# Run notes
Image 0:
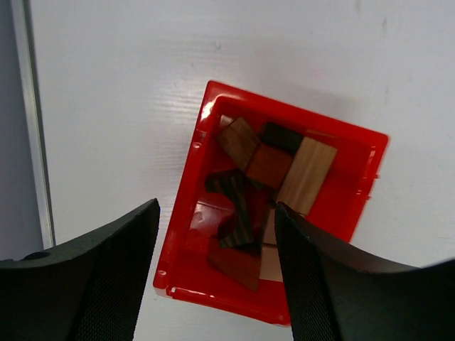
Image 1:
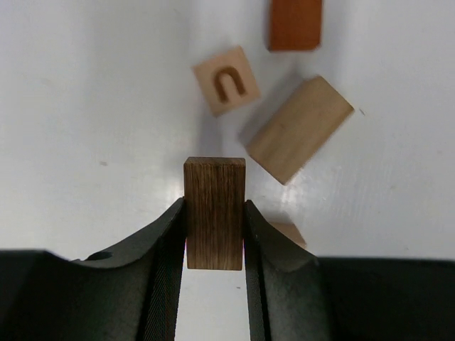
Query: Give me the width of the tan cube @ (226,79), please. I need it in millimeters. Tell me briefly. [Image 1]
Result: Looks like 29 mm.
